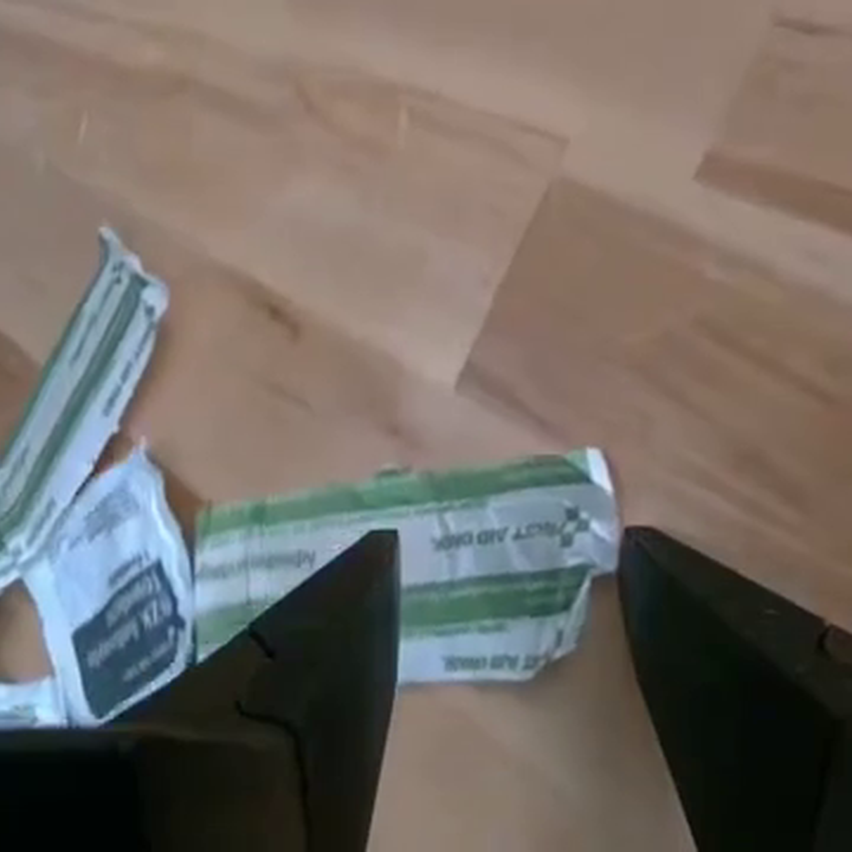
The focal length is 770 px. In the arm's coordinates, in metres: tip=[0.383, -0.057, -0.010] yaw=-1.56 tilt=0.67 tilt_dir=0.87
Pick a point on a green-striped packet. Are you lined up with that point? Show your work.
Green-striped packet: pixel (507, 528)
Going straight down, the gripper lands at: (522, 557)
Offset right in the image ≈ -0.001 m
Offset up in the image ≈ 0.004 m
Image right, in the arm's axes = (cos(yaw), sin(yaw)) = (cos(-1.56), sin(-1.56)) = (0.011, -1.000)
Image up, in the arm's axes = (-sin(yaw), cos(yaw)) = (1.000, 0.011)
Move = offset right · image right + offset up · image up = -0.001 · (0.011, -1.000) + 0.004 · (1.000, 0.011) = (0.004, 0.001) m
Goal = tip + move = (0.383, -0.057) + (0.004, 0.001) = (0.387, -0.056) m
Length of the move = √(0.004² + 0.001²) = 0.004 m
Lined up (within 0.02 m)? 0.004 < 0.02, so yes
